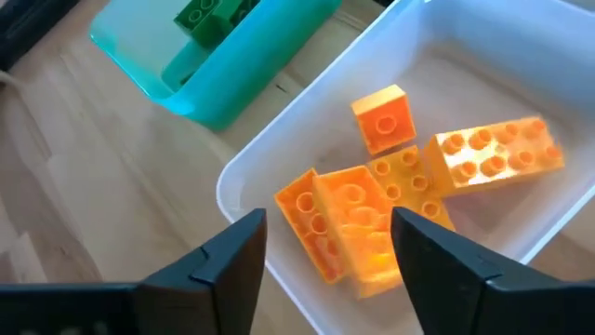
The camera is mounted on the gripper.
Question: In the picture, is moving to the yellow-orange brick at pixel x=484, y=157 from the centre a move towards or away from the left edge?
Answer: away from

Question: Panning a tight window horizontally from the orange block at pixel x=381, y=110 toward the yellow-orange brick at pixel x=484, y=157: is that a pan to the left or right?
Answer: right

